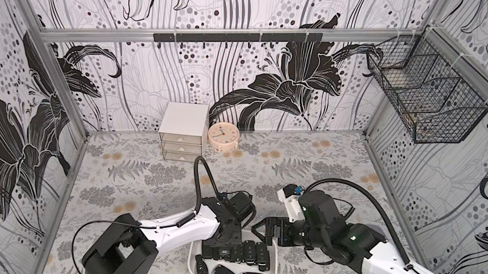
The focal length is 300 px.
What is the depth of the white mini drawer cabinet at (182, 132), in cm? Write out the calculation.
Physical span ≈ 22.8 cm
Edge pixels: (178, 162), (187, 103)
Span in pixels = √((187 - 178)² + (162 - 103)²) = 60 px
Depth = focal length · physical span / span in pixels = 300 · 22.8 / 60 = 114.0 cm
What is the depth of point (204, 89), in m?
1.119
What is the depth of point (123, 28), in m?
0.933
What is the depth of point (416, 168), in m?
1.003
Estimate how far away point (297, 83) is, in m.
1.106
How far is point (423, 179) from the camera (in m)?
0.974
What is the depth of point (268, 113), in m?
1.206
